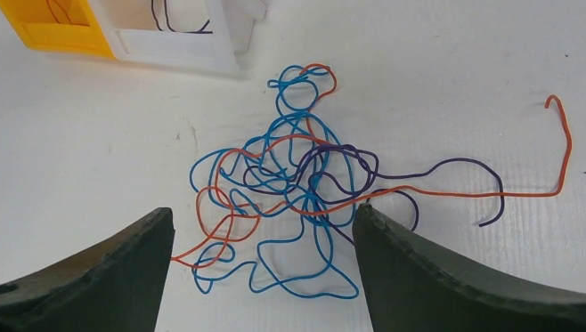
**Is the gap between the camera and pixel (x=466, y=323) smaller than 40 millimeters? (Y/N)**
N

**How far into the scene is pixel (x=315, y=125), counting from the camera in mm? A rough figure will do. Just the number.**
290

**Between pixel (x=487, y=204) and pixel (x=565, y=5), what's the distance in mm? A rough figure will do. Just the number.**
131

**Where along the depth axis is pixel (x=376, y=93), counting from the camera in mm? A rough figure will do. Just the number.**
278

**If you measured from the camera, would pixel (x=523, y=292) or pixel (x=565, y=5) be closer?**
pixel (x=523, y=292)

**Please tell me whether pixel (x=487, y=204) or pixel (x=167, y=33) is farther from the camera.**
pixel (x=167, y=33)

